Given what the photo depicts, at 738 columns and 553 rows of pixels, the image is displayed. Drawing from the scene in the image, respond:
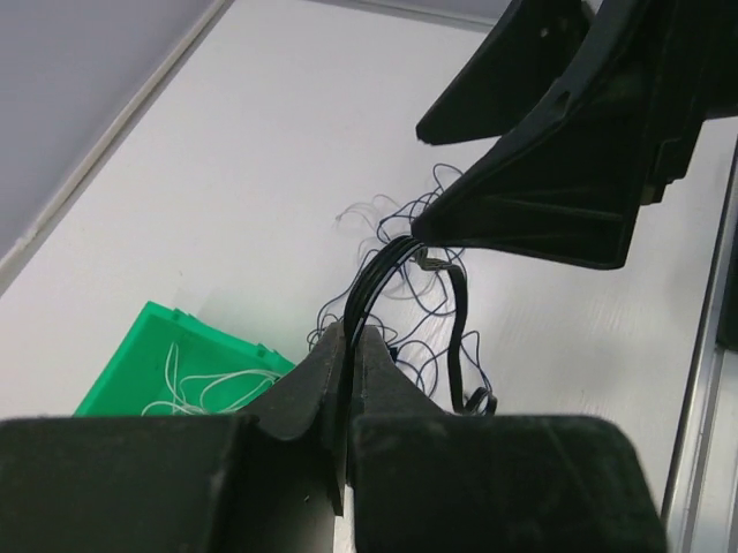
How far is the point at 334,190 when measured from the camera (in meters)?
0.519

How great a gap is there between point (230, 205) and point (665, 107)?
478 millimetres

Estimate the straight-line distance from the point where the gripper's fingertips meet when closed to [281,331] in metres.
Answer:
0.321

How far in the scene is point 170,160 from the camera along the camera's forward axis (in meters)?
0.570

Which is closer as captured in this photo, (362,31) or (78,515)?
(78,515)

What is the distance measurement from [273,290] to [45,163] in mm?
351

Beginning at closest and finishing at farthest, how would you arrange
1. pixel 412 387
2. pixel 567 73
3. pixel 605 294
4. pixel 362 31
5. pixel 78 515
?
1. pixel 78 515
2. pixel 412 387
3. pixel 567 73
4. pixel 605 294
5. pixel 362 31

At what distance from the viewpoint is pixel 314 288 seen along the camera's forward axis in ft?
1.547

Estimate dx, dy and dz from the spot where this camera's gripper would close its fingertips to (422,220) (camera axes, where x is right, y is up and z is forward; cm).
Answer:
(2.6, 4.1, 3.1)

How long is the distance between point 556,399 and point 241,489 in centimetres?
40.4

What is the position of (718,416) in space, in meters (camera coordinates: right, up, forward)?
(0.292, -0.112, 0.376)

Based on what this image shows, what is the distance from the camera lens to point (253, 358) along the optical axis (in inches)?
14.68

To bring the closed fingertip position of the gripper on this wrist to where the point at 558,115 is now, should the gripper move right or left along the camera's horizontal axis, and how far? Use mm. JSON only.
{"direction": "right", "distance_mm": 62}

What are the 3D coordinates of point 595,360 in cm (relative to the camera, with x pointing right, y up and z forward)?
(20.3, -7.0, 40.7)

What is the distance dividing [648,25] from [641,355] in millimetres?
360

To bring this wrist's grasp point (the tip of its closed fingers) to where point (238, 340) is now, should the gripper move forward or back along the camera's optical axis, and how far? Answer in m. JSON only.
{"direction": "forward", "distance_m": 0.227}

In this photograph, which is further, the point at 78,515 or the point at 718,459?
the point at 718,459

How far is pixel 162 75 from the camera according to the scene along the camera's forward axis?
64.4cm

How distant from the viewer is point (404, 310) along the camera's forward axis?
44.9 cm

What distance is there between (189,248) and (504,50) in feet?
1.357

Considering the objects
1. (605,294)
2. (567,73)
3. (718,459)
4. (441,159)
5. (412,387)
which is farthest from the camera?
(441,159)

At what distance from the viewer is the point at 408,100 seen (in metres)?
0.561

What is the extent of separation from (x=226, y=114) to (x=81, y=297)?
28.8cm

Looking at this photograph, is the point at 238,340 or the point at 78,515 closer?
the point at 78,515

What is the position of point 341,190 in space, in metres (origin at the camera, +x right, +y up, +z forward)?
(-0.035, 0.106, 0.518)

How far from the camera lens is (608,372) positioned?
1.316ft

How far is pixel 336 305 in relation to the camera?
0.460 m
